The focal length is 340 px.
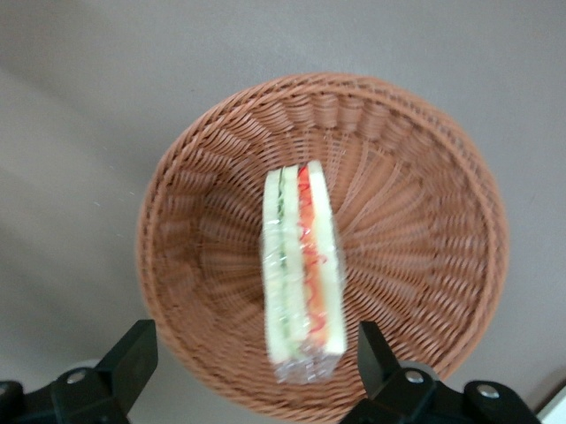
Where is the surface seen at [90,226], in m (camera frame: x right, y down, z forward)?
(-0.187, 0.010, 0.328)

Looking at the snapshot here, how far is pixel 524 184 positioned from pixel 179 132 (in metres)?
0.32

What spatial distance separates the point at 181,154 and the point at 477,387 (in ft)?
0.74

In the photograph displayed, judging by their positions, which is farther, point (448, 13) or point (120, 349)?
point (448, 13)

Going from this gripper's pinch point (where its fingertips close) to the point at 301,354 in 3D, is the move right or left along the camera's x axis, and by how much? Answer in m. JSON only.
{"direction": "right", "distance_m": 0.022}

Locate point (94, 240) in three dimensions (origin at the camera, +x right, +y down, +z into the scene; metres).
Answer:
(-0.186, 0.023, 0.331)

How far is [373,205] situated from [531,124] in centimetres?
15.4

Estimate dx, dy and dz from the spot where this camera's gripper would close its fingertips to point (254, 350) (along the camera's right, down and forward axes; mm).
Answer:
(-18, 76, 165)

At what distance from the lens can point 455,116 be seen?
0.30 m

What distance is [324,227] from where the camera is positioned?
242 mm

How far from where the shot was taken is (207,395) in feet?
1.20

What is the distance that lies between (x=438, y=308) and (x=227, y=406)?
242mm

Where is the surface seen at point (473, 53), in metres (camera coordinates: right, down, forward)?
(0.158, -0.138, 0.287)

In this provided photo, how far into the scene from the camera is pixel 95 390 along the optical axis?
0.324 feet

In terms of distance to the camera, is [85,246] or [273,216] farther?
[85,246]

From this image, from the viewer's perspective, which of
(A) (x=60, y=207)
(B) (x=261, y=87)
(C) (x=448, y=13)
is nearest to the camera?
(B) (x=261, y=87)

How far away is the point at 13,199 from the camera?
32.5 centimetres

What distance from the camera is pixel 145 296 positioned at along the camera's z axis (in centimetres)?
28.3

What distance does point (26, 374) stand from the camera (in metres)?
0.36

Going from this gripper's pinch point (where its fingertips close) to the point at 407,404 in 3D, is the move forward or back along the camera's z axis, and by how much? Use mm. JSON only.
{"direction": "back", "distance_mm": 72}

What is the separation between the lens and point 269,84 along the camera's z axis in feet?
0.80

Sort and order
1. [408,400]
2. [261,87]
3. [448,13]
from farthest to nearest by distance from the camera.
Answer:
[448,13]
[261,87]
[408,400]

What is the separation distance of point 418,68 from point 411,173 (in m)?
0.09

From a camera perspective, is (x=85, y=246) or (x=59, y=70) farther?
(x=85, y=246)

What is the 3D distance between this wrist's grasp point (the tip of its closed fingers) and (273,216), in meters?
0.10

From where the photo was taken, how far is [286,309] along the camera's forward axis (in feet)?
0.70

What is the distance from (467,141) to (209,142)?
19.0 cm
